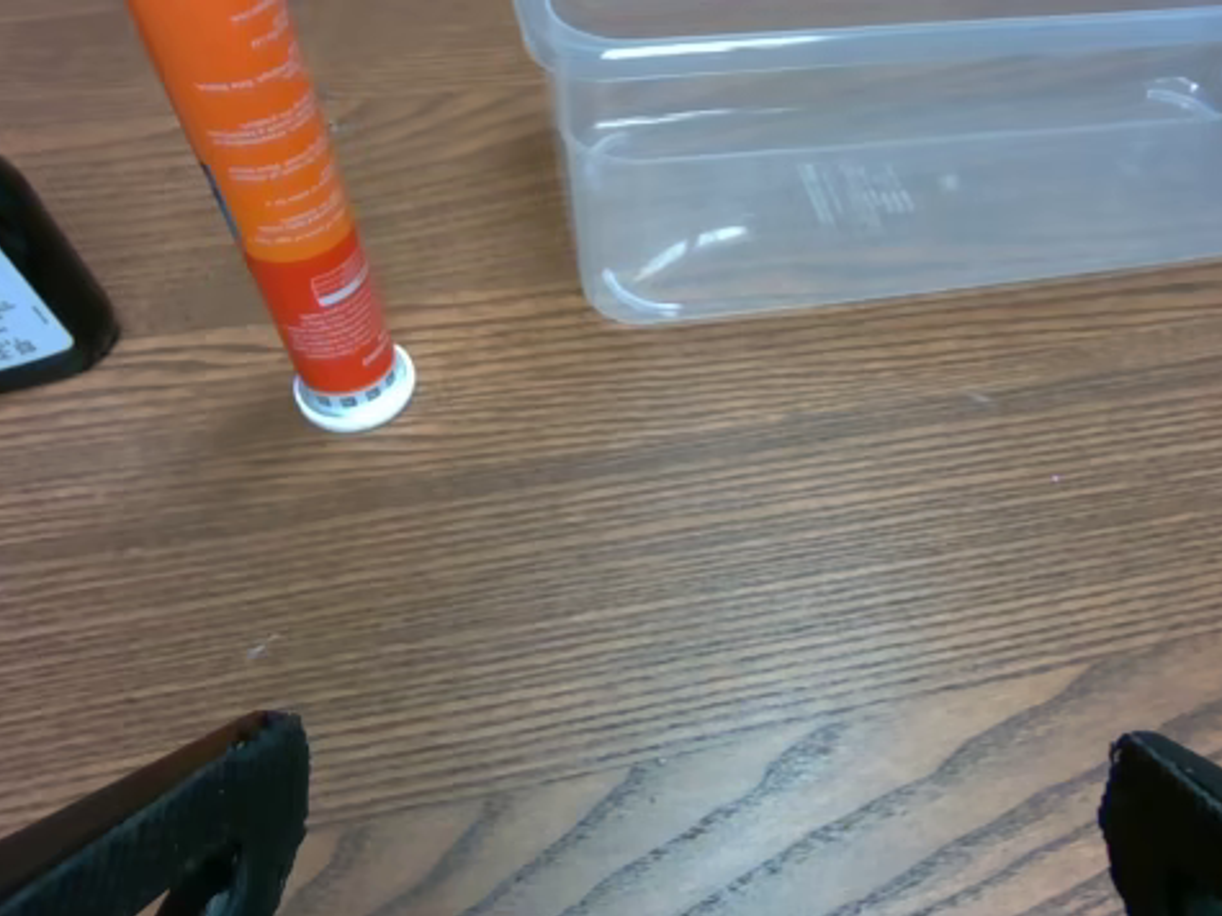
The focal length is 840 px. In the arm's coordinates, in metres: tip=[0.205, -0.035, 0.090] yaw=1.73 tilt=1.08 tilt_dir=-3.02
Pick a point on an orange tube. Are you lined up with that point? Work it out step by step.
Orange tube: pixel (222, 42)
Spot straight below the gripper: (666, 898)
Error right in the picture ≈ -0.091 m
Error up in the picture ≈ 0.127 m
Picture right, in the arm's axes = (cos(yaw), sin(yaw)) = (cos(1.73), sin(1.73)) = (-0.159, 0.987)
Picture up, in the arm's axes = (-sin(yaw), cos(yaw)) = (-0.987, -0.159)
Move = error right × picture right + error up × picture up = -0.091 × (-0.159, 0.987) + 0.127 × (-0.987, -0.159) = (-0.111, -0.110) m
Goal = tip + move = (0.205, -0.035) + (-0.111, -0.110) = (0.094, -0.145) m
Distance to move = √((-0.111)² + (-0.110)²) = 0.156 m
Lined up (within 0.02 m)? 0.156 ≥ 0.02, so no
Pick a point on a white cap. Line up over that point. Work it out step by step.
White cap: pixel (348, 412)
Spot straight below the gripper: (666, 898)
Error right in the picture ≈ -0.095 m
Error up in the picture ≈ 0.123 m
Picture right, in the arm's axes = (cos(yaw), sin(yaw)) = (cos(1.73), sin(1.73)) = (-0.159, 0.987)
Picture up, in the arm's axes = (-sin(yaw), cos(yaw)) = (-0.987, -0.159)
Move = error right × picture right + error up × picture up = -0.095 × (-0.159, 0.987) + 0.123 × (-0.987, -0.159) = (-0.106, -0.113) m
Goal = tip + move = (0.205, -0.035) + (-0.106, -0.113) = (0.099, -0.148) m
Distance to move = √((-0.106)² + (-0.113)²) = 0.155 m
Lined up before moving (within 0.02 m)? 0.155 ≥ 0.02, so no
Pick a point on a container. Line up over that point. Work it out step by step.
Container: pixel (834, 150)
Spot straight below the gripper: (666, 898)
Error right in the picture ≈ 0.038 m
Error up in the picture ≈ 0.171 m
Picture right, in the arm's axes = (cos(yaw), sin(yaw)) = (cos(1.73), sin(1.73)) = (-0.159, 0.987)
Picture up, in the arm's axes = (-sin(yaw), cos(yaw)) = (-0.987, -0.159)
Move = error right × picture right + error up × picture up = 0.038 × (-0.159, 0.987) + 0.171 × (-0.987, -0.159) = (-0.175, 0.010) m
Goal = tip + move = (0.205, -0.035) + (-0.175, 0.010) = (0.030, -0.025) m
Distance to move = √((-0.175)² + 0.010²) = 0.175 m
Lined up before moving (within 0.02 m)? 0.175 ≥ 0.02, so no
